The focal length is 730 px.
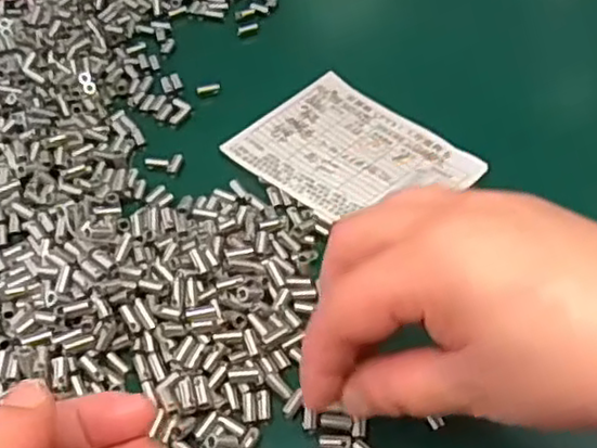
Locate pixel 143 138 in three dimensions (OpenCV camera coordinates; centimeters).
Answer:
(-8.2, -4.5, 38.7)

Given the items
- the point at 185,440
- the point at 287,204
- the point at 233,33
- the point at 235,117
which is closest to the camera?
the point at 185,440

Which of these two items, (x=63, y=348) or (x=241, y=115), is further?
(x=241, y=115)

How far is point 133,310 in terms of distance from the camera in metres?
0.305

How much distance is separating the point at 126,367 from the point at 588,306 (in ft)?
0.616

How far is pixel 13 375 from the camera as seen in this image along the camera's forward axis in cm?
29.3

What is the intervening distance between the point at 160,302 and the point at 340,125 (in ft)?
0.483

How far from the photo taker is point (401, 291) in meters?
0.211

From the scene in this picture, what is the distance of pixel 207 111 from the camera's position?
40.2 cm

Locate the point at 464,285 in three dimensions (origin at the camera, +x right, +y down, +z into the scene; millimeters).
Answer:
(46, 17, 203)

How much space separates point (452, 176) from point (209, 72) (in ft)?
0.508

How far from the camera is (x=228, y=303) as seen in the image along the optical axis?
0.312m

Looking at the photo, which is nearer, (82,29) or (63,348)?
(63,348)

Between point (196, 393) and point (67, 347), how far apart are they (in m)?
0.057

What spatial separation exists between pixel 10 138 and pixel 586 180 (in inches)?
13.78

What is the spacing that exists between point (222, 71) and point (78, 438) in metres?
0.256

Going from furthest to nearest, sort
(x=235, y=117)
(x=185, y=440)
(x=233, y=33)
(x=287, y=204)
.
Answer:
(x=233, y=33) > (x=235, y=117) > (x=287, y=204) > (x=185, y=440)

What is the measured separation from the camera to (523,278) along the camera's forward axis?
0.197 meters

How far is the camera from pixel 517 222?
20.8cm

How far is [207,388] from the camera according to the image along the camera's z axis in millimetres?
289

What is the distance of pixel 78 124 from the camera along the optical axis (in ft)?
1.277

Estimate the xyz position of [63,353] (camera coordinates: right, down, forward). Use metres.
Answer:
(-0.095, 0.052, 0.294)
